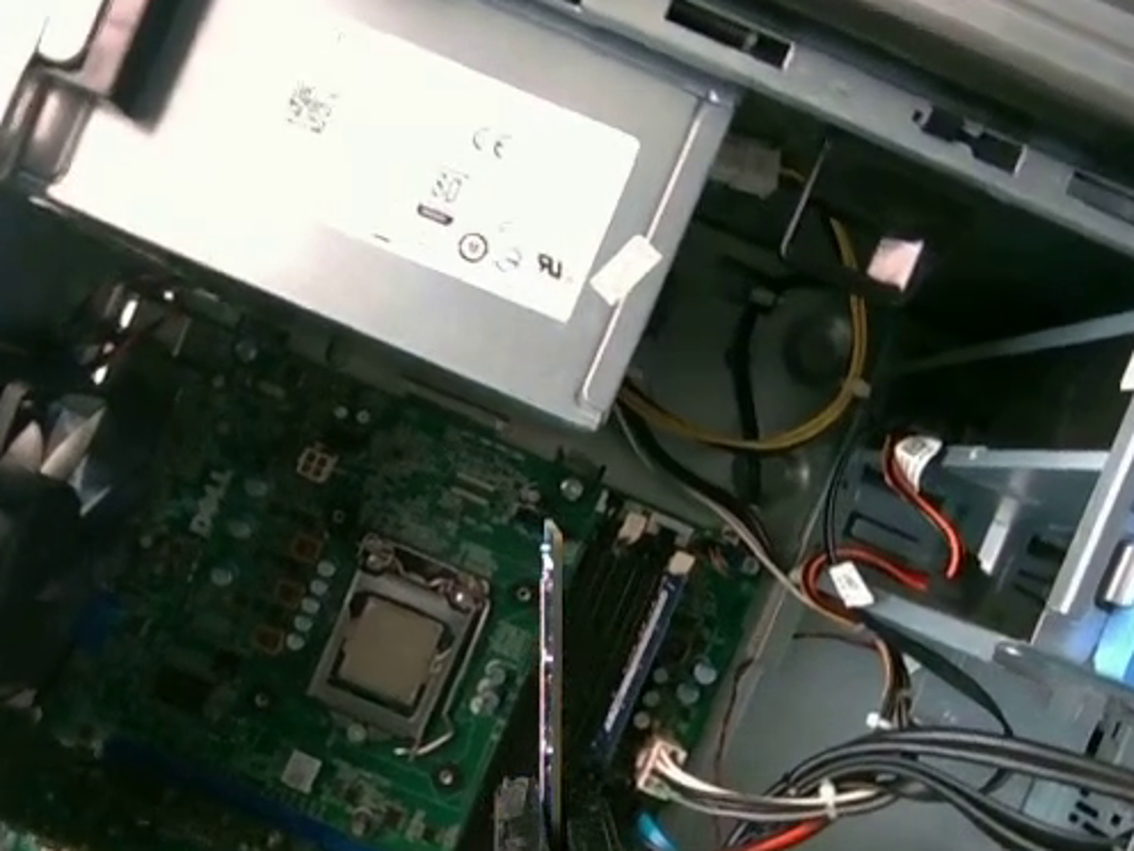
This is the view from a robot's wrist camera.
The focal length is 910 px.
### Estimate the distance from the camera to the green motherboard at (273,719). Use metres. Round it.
0.34 m

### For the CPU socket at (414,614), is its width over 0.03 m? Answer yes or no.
yes

